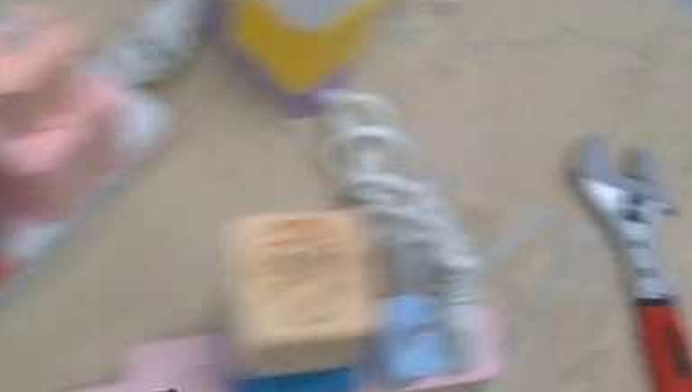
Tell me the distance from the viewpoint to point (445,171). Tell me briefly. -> The distance from the camera to point (445,171) is 51.8 cm.
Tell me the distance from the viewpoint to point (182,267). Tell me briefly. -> The distance from the camera to point (182,267) is 45.8 cm.
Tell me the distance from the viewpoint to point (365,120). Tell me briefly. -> The distance from the camera to point (365,120) is 50.4 cm.
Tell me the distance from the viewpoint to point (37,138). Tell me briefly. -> The distance from the camera to point (37,138) is 37.7 cm.
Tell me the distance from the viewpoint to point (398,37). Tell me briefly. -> The distance from the camera to point (398,37) is 55.5 cm.
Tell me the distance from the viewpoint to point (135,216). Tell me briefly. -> The distance from the camera to point (135,216) is 46.6 cm.
